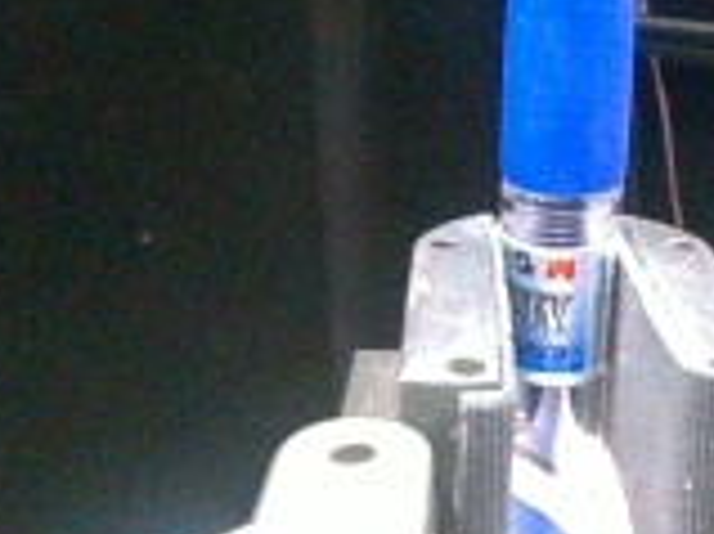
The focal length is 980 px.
(1) Which is farther from the spot the photo was taken from, pixel (123, 190) or the pen at pixel (577, 38)?
Solution: pixel (123, 190)
(2) What's the depth of pixel (154, 217) in this frame?
Solution: 105.4 cm
(3) Measure how far pixel (123, 190) and the pen at pixel (577, 38) are from each other.
Solution: 97.6 cm
(4) How far is pixel (208, 473) away from pixel (698, 56)?
Solution: 74.9 cm
(5) What depth would a depth sensor at the camera report for pixel (208, 473)?
Solution: 116.8 cm
(6) How far does pixel (698, 56) lie from the point of view of this shot?
Solution: 109.3 cm
(7) For this image, determine the depth of pixel (96, 127).
Solution: 99.4 cm
